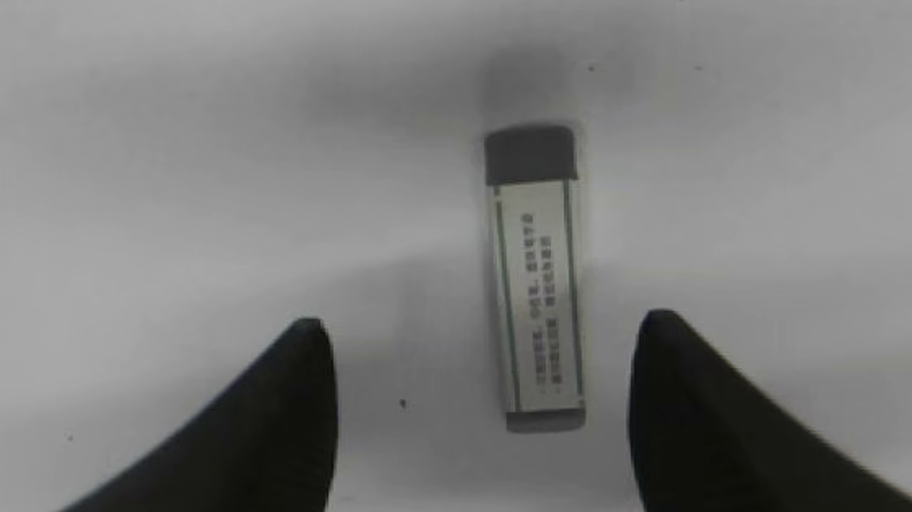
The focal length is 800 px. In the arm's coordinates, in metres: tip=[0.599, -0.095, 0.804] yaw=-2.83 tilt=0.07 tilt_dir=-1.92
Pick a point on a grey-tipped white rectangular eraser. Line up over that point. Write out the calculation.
Grey-tipped white rectangular eraser: at (538, 282)
Where the gripper would land: (477, 274)
Offset right in the picture ~ 0.011 m
Offset up in the picture ~ 0.004 m
Picture right, in the arm's axes = (cos(yaw), sin(yaw)) = (cos(-2.83), sin(-2.83)) = (-0.952, -0.307)
Picture up, in the arm's axes = (-sin(yaw), cos(yaw)) = (0.307, -0.952)
Move = offset right * picture right + offset up * picture up = 0.011 * (-0.952, -0.307) + 0.004 * (0.307, -0.952) = (-0.009, -0.007) m
Goal = tip + move = (0.599, -0.095) + (-0.009, -0.007) = (0.590, -0.102) m
Distance to move = sqrt((-0.009)**2 + (-0.007)**2) = 0.011 m
Lined up before the move (within 0.02 m)? 0.011 < 0.02, so yes
